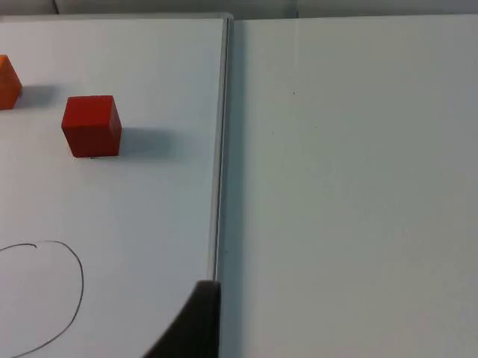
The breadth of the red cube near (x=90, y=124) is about 2.6 inches.
